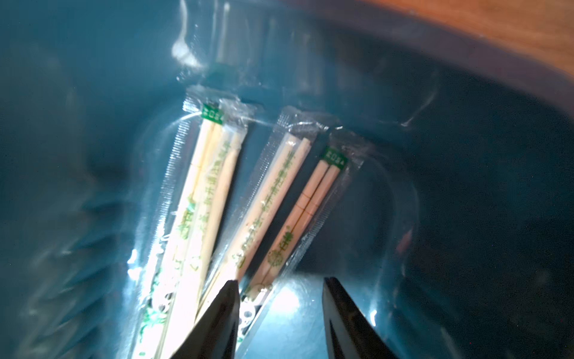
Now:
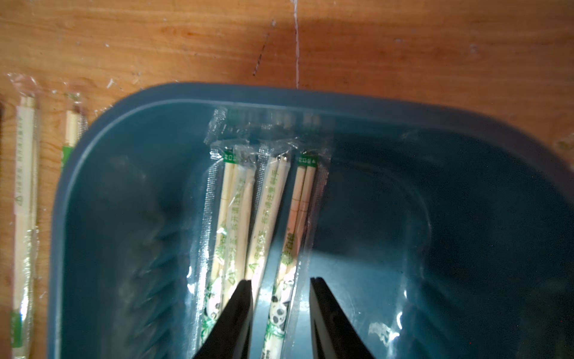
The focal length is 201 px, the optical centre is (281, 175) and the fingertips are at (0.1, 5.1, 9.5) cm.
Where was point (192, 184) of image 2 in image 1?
[145, 143]
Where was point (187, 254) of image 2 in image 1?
[131, 234]
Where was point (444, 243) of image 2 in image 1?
[432, 241]
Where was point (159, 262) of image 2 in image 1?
[88, 241]
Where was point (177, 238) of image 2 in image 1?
[117, 212]
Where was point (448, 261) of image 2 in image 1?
[435, 260]
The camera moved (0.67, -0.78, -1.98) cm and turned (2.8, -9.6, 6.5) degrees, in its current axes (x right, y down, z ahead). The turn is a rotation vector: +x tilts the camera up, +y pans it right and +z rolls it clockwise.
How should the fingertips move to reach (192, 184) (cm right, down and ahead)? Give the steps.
Same point in image 1: (145, 143)
Lens distortion: small, but non-square pixels can throw off triangulation
Estimated depth ~ 12.4 cm
Right of the camera = (x - centre x) * depth / focal length = (192 - 281) * 12.4 / 201 = -5.5 cm
Down from the camera = (y - centre y) * depth / focal length = (184 - 175) * 12.4 / 201 = 0.6 cm
Offset = (right, down, depth) - fingertips = (-5.5, 0.6, 12.4) - (0.1, 5.1, 9.5) = (-5.6, -4.5, 2.9) cm
Is that point where the fingertips would close? no
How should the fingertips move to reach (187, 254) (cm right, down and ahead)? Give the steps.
Same point in image 1: (131, 234)
Lens distortion: small
Without the rotation = (131, 234) rotated by (-2.8, 9.6, -6.5) degrees = (183, 252)
Disparity in x = 183 - 187 = -4 px, too small to triangulate
Estimated depth ~ 13.1 cm
Right of the camera ~ -6.1 cm
Down from the camera ~ 4.8 cm
Offset = (right, down, depth) - fingertips = (-6.1, 4.8, 13.1) - (0.1, 5.1, 9.5) = (-6.2, -0.3, 3.6) cm
Is that point where the fingertips would close? no
